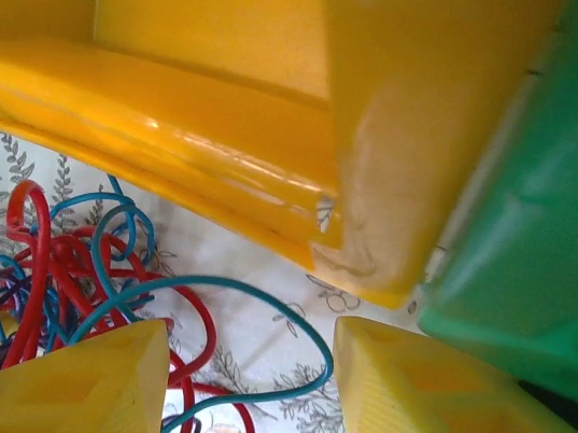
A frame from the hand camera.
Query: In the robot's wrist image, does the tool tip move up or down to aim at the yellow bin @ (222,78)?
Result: up
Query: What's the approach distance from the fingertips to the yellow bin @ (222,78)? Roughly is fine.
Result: 0.04 meters
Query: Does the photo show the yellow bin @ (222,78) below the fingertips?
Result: no
